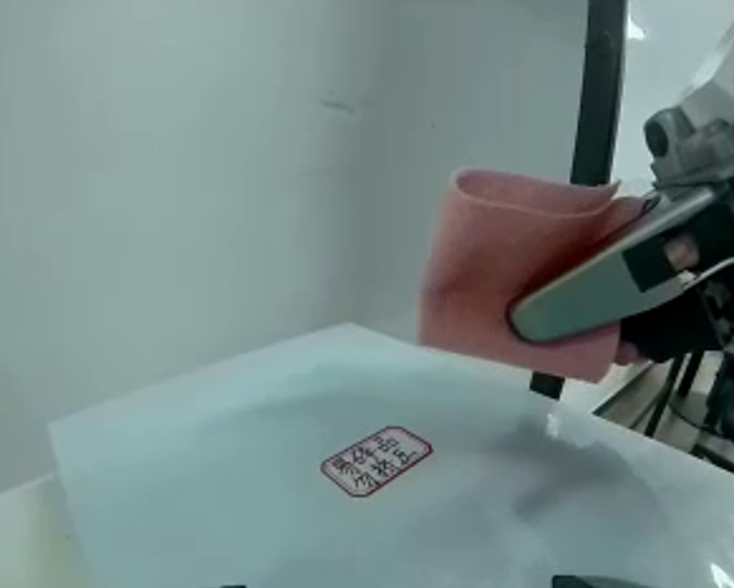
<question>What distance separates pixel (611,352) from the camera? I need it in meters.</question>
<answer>about 0.159 meters</answer>
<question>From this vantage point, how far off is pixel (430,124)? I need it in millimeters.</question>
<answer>about 614 millimeters</answer>
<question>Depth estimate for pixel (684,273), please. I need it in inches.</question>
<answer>about 5.0 inches</answer>
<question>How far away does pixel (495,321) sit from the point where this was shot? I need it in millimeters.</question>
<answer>about 175 millimeters</answer>
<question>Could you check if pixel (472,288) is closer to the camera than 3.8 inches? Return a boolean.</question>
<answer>false</answer>
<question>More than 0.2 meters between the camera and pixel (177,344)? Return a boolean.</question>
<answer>true</answer>
